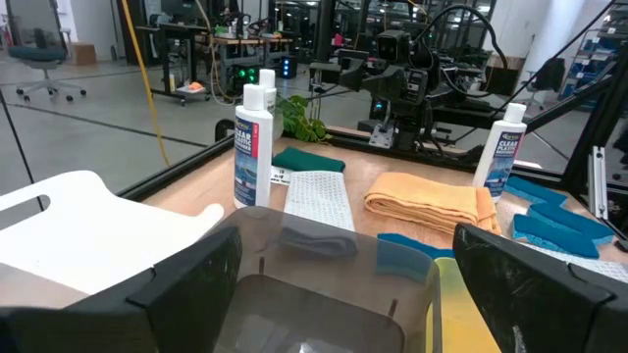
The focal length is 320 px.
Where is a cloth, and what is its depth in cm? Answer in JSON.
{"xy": [408, 197], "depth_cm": 49.9}
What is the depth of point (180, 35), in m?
4.084
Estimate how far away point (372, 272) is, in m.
0.305
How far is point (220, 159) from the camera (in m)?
0.635
